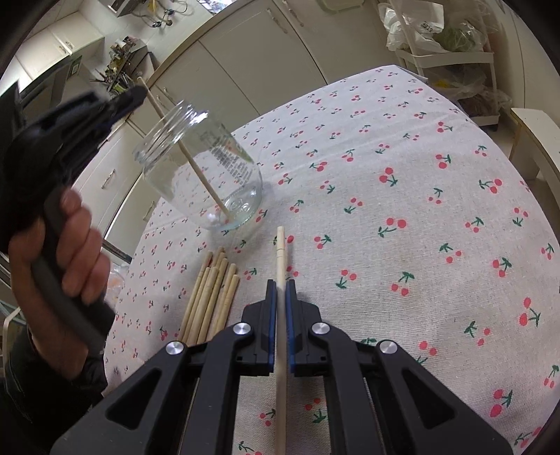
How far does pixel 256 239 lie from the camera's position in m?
0.182

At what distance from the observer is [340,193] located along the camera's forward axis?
0.158 metres

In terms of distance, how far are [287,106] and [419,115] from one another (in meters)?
0.219

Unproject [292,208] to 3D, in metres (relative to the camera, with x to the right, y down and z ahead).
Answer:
(0.009, -0.022, 0.179)

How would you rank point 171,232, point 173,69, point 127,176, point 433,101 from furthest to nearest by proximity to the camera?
point 127,176 > point 173,69 > point 171,232 > point 433,101

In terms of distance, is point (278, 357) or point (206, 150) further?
point (206, 150)

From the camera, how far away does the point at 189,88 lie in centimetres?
83.8

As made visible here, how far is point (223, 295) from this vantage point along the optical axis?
0.525 ft

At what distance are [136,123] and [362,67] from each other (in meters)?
1.335

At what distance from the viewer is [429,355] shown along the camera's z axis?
0.231 ft

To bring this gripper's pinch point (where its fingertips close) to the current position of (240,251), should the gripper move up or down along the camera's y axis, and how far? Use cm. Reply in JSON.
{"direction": "up", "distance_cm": 2.2}

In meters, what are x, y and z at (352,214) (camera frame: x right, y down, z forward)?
(0.049, -0.014, 0.143)

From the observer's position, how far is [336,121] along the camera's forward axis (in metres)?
0.215

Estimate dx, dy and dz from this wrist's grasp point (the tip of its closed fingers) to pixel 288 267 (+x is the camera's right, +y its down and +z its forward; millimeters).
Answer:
(4, -14, 19)

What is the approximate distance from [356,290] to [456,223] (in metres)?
0.073

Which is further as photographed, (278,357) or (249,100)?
(249,100)

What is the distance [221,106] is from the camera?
0.938 metres

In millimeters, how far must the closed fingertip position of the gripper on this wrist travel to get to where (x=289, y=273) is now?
19

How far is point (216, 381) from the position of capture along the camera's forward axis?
4.9cm

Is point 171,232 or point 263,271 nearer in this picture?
point 263,271

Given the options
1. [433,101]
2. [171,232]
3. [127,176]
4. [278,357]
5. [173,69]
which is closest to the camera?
[278,357]

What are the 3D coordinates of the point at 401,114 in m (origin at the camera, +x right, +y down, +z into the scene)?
(0.119, -0.119, 0.165)

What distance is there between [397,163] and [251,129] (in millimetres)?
269

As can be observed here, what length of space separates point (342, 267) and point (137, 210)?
1.319 metres

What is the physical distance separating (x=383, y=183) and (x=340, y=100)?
0.170m

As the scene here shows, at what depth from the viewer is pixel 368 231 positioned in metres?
0.129

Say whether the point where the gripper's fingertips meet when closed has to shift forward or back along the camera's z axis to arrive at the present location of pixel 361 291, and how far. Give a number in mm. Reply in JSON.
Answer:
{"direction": "back", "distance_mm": 19}
